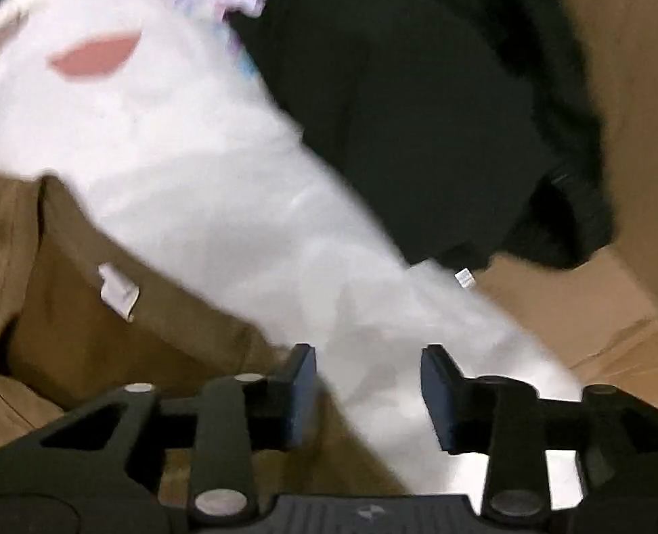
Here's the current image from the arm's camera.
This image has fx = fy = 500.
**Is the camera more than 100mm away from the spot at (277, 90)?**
yes

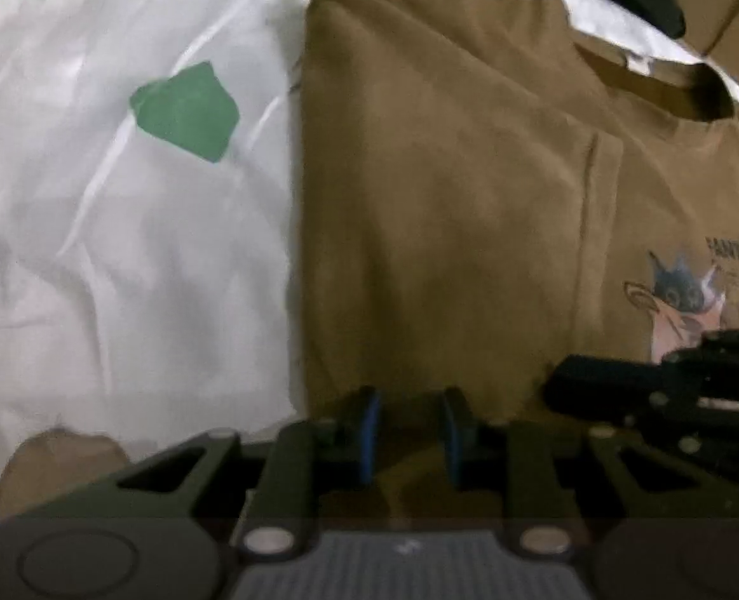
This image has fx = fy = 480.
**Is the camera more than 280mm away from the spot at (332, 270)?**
no

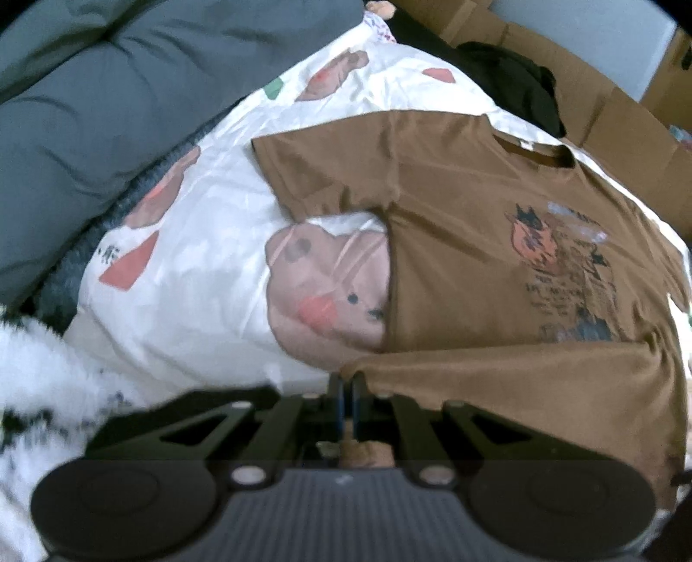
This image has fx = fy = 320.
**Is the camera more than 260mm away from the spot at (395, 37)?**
yes

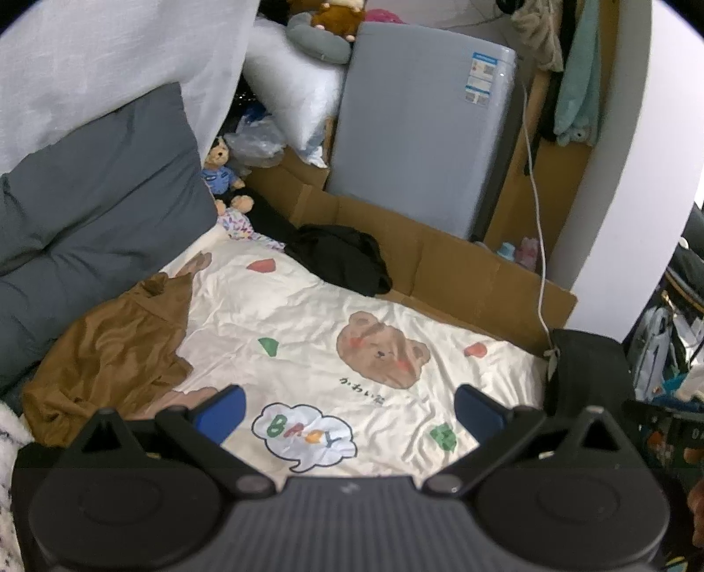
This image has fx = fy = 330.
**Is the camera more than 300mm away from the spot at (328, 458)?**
yes

